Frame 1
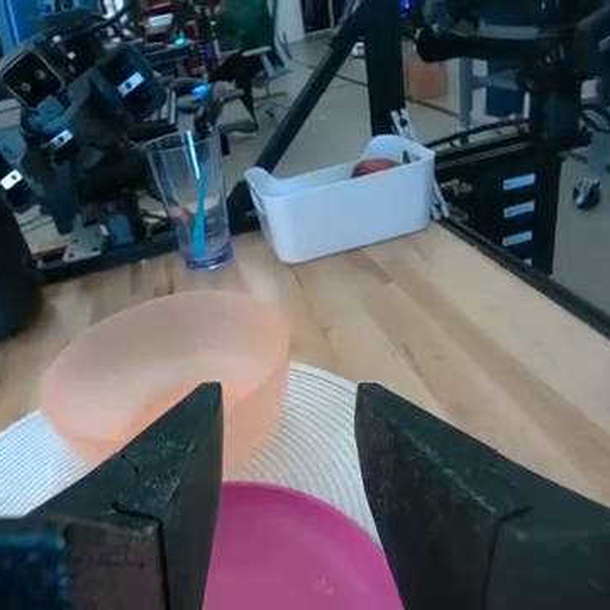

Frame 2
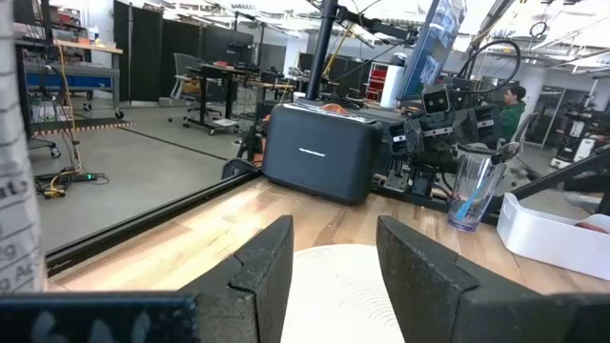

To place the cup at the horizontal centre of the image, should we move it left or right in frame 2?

left

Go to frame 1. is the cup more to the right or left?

left

